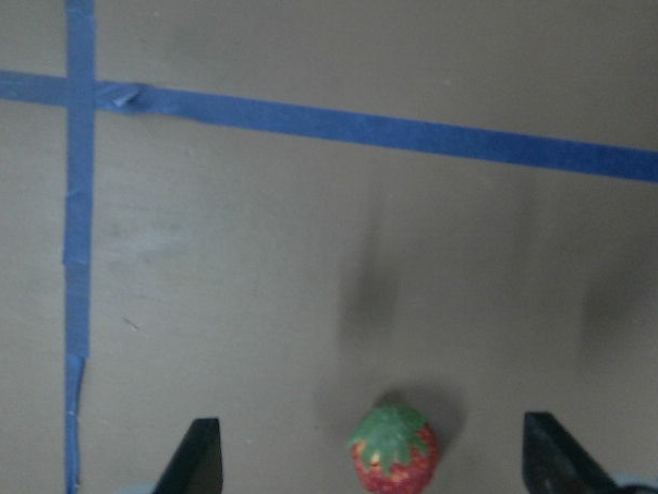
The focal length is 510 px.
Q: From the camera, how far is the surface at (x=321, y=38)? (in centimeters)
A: 16 centimeters
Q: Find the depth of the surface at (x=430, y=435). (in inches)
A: 7 inches
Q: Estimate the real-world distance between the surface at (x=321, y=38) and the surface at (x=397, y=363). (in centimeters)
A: 12 centimeters
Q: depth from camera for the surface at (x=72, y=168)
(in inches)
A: 7 inches
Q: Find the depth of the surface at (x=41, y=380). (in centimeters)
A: 21 centimeters
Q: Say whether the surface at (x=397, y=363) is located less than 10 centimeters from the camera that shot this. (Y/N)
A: N
